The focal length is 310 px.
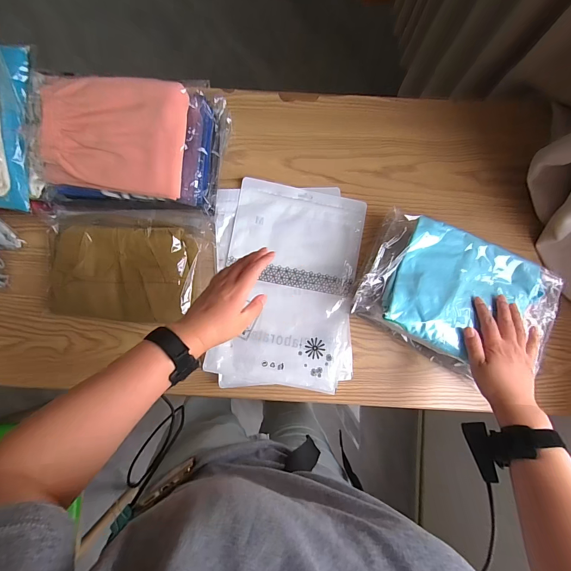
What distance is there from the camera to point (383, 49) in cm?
121.2

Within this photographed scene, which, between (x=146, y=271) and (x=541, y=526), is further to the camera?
(x=146, y=271)

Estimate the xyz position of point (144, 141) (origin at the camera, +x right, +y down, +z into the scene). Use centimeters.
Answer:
(-20.6, -21.1, 46.2)

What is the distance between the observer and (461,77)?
77.7 cm

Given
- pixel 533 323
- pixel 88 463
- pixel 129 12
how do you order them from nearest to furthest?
pixel 88 463 → pixel 533 323 → pixel 129 12

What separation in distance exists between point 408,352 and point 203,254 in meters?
0.41

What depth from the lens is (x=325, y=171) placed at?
1.998ft

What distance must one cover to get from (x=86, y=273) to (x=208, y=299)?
11.92 inches

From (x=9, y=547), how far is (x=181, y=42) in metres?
1.84

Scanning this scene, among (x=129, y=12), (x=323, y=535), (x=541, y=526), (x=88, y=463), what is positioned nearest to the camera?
(x=323, y=535)

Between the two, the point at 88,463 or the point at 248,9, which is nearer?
the point at 88,463

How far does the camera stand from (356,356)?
57.1 centimetres

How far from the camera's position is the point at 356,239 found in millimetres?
585

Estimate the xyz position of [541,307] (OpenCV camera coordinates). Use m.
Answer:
(0.402, 0.035, 0.495)

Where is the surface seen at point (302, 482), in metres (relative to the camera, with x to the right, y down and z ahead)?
(0.016, 0.192, 0.306)

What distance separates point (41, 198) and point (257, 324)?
427 mm

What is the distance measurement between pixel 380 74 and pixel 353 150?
2.981 feet

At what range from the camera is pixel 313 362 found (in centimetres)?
55.8

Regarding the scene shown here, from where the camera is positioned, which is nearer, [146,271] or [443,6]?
[146,271]

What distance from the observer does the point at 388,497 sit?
4.179ft

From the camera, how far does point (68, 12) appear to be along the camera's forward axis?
1.52m

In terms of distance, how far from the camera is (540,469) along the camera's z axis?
35.0 centimetres

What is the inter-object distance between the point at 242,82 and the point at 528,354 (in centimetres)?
153.7
